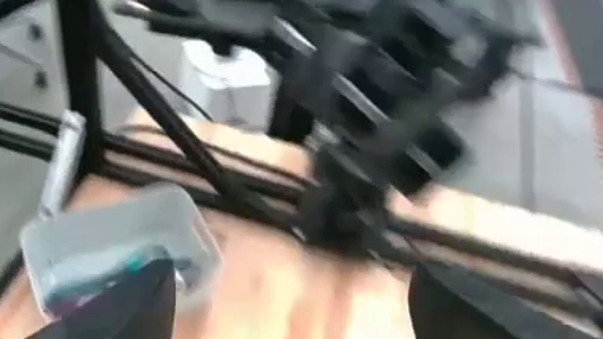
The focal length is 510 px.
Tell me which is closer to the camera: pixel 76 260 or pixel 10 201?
pixel 76 260

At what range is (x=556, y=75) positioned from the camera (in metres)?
2.951

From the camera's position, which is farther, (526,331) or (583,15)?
(583,15)

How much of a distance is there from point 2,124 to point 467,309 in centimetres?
79.1

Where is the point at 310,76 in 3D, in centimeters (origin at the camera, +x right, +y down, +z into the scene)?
(0.6, -6.8, 38.5)

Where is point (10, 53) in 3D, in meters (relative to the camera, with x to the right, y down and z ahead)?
(-1.119, -0.449, 1.865)

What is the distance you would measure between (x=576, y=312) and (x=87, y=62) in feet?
2.286

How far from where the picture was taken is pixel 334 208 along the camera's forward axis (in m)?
0.660

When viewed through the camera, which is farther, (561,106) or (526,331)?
(561,106)

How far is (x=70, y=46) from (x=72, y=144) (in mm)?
132

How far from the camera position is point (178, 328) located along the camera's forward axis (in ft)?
1.858

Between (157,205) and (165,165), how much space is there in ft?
0.416

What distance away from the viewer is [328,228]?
0.678 metres

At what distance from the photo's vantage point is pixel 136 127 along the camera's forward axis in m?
0.766

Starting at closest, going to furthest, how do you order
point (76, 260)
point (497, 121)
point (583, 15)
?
point (76, 260)
point (497, 121)
point (583, 15)

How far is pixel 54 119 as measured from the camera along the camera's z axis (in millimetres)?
726

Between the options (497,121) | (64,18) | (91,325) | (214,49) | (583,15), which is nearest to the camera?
(91,325)

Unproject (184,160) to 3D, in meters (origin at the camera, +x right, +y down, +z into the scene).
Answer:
(-0.171, -0.013, 0.731)

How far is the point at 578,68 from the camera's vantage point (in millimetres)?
3058

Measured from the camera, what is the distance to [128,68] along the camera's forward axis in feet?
1.878

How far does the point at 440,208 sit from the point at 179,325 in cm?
43.6

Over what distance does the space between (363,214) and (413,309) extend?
0.550m

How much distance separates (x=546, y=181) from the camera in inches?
89.23
